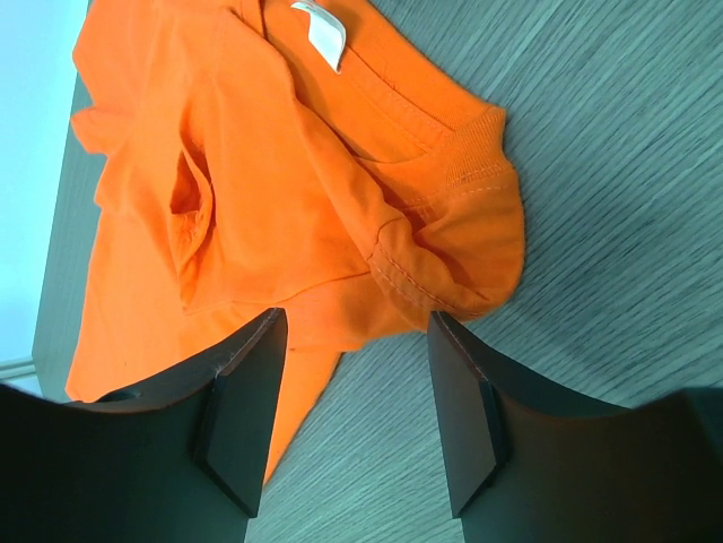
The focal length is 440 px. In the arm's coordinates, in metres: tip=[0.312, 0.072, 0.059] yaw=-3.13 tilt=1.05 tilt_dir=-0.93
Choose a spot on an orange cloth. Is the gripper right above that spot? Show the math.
Orange cloth: pixel (347, 198)
Going straight down, the gripper lands at: (387, 317)
Error right in the image ≈ -0.019 m
Error up in the image ≈ 0.043 m
Image right, in the arm's axes = (cos(yaw), sin(yaw)) = (cos(-3.13), sin(-3.13)) = (-1.000, -0.012)
Image up, in the arm's axes = (-sin(yaw), cos(yaw)) = (0.012, -1.000)
Move = error right × image right + error up × image up = -0.019 × (-1.000, -0.012) + 0.043 × (0.012, -1.000) = (0.020, -0.043) m
New position = tip + move = (0.312, 0.072) + (0.020, -0.043) = (0.332, 0.029) m
Length of the move = √(0.020² + (-0.043)²) = 0.047 m
Lined up (within 0.02 m)? 0.047 ≥ 0.02, so no
